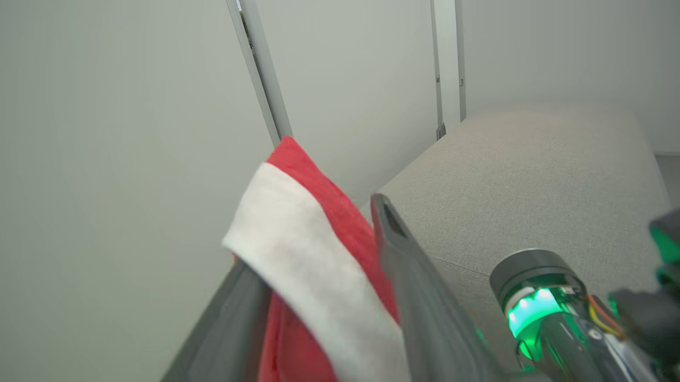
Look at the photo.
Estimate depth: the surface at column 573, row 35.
Its depth is about 98.6 cm.
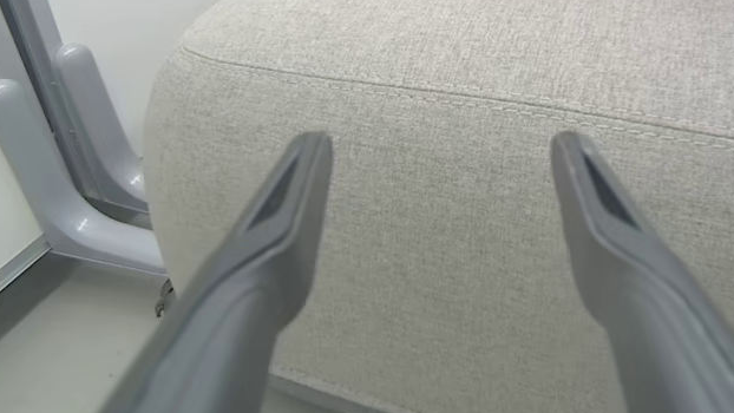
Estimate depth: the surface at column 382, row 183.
Its depth is about 29.0 cm.
